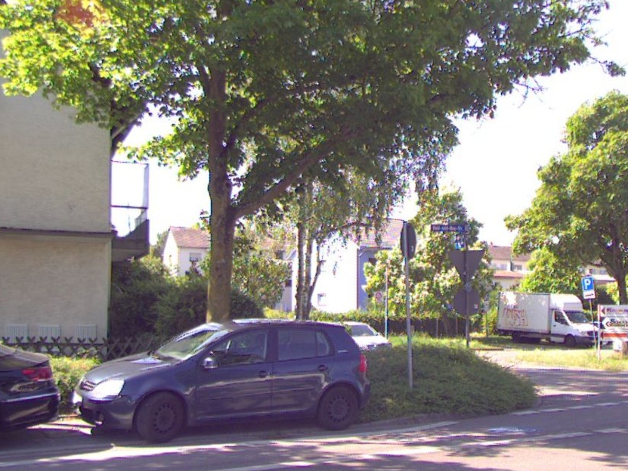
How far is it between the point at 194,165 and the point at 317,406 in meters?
7.12

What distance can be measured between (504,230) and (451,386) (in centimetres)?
1822

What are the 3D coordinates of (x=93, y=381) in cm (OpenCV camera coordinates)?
(-275, 175, 920)

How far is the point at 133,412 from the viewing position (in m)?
9.09

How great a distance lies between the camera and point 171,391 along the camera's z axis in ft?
31.0

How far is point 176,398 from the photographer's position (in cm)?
927

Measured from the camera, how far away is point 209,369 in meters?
9.57

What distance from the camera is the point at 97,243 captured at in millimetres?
18443

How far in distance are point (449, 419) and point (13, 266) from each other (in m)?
11.7

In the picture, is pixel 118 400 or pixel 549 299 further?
pixel 549 299

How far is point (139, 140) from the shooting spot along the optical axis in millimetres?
15592

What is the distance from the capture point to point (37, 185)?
710 inches

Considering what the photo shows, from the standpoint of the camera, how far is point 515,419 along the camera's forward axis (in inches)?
413

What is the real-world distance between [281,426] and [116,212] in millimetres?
11236

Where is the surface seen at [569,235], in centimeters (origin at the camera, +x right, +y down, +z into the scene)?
(935, 3, 2717)

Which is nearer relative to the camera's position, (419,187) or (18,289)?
(18,289)

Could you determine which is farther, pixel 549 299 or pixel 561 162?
pixel 549 299

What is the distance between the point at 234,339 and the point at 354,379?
1959mm

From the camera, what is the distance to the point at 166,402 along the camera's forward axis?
937cm

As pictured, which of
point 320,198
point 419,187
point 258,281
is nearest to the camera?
point 320,198

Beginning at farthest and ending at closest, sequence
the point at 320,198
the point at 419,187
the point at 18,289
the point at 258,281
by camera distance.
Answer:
the point at 258,281 → the point at 419,187 → the point at 320,198 → the point at 18,289

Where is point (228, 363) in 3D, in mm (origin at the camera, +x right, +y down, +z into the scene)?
(-1126, 1617, 9716)

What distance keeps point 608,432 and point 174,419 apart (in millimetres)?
5475
